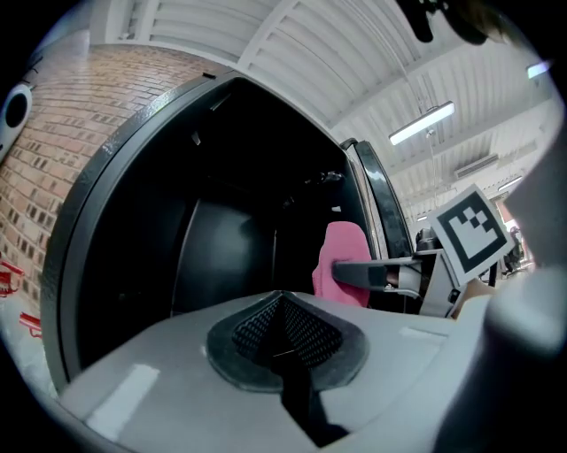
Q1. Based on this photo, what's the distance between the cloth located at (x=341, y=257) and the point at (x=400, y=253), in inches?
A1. Measured in 3D, the distance from the cloth located at (x=341, y=257) to the point at (x=400, y=253) is 4.8 inches.

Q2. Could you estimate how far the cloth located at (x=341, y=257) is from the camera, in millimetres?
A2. The z-distance from the camera to the cloth located at (x=341, y=257) is 172 millimetres.

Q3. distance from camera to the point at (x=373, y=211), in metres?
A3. In camera coordinates, the point at (x=373, y=211) has a depth of 0.244 metres.

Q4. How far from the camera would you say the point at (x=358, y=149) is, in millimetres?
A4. From where the picture was taken, the point at (x=358, y=149) is about 305 millimetres away.

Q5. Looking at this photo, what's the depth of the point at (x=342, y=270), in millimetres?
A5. The camera sees the point at (x=342, y=270) at a depth of 151 millimetres.

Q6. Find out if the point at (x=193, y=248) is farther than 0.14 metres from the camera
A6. yes

